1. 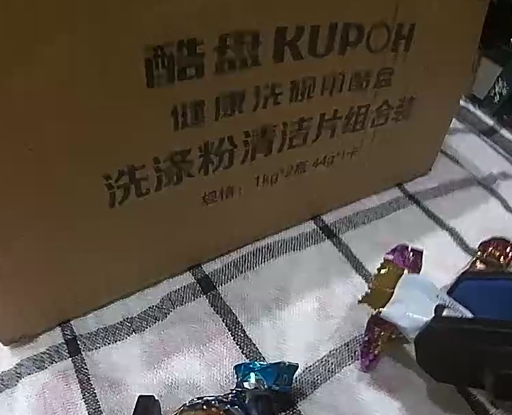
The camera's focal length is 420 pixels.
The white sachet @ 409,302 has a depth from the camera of 10.9 centimeters.
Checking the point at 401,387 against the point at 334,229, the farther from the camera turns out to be the point at 334,229.
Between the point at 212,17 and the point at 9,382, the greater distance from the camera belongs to the point at 9,382.
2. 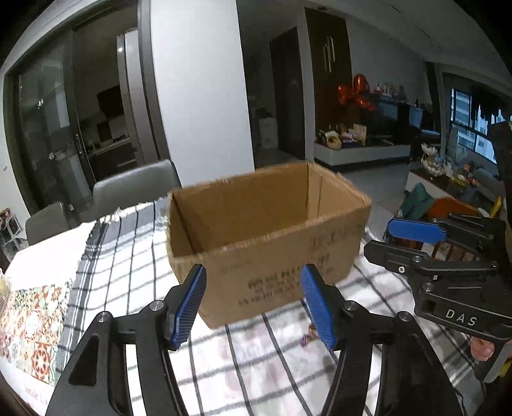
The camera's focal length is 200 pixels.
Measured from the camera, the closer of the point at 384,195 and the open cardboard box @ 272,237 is the open cardboard box @ 272,237.
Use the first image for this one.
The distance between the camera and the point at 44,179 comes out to 10.0 centimeters.
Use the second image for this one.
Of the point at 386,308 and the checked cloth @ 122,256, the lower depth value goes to the point at 386,308.
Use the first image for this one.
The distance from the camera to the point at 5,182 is 9.3 centimeters.
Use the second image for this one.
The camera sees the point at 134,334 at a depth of 6.1 centimeters.
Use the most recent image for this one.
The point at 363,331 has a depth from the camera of 5.9 centimeters.
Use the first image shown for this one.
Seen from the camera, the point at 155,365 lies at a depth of 13.3 centimeters.
